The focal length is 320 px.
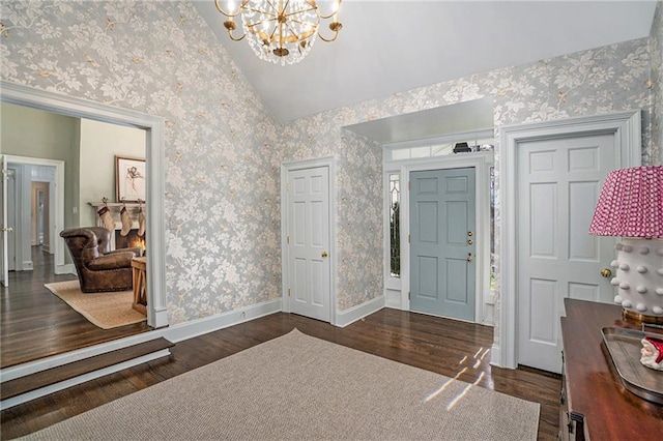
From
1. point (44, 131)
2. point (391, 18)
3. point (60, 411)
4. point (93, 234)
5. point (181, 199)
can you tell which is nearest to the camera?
point (60, 411)

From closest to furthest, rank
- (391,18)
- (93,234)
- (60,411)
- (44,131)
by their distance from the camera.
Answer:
(60,411) < (391,18) < (93,234) < (44,131)

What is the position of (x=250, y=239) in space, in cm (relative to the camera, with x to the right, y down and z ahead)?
(-103, 24, 407)

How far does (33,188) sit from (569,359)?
458 inches

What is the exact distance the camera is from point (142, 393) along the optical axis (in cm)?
236

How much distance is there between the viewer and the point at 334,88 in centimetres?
358

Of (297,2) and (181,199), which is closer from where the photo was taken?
(297,2)

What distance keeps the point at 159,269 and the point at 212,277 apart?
24.0 inches

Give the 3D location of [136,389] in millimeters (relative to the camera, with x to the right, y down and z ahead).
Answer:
(-1480, 1284, 2432)

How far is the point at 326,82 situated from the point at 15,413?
3.77 metres

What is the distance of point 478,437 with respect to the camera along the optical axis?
188cm

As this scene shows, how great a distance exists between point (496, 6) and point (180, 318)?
399cm

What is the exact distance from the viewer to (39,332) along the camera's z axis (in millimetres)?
3133

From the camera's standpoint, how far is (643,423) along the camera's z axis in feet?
2.45

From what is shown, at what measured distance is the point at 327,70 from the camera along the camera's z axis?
3418 millimetres

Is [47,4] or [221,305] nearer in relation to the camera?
[47,4]

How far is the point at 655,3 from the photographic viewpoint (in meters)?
2.04

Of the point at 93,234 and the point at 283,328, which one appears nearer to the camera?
the point at 283,328

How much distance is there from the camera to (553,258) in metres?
2.67

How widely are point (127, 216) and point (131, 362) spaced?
4549mm

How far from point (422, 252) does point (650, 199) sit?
124 inches

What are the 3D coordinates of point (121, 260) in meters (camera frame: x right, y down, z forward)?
(-3.25, 0.62, 4.96)

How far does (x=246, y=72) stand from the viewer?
3928 mm
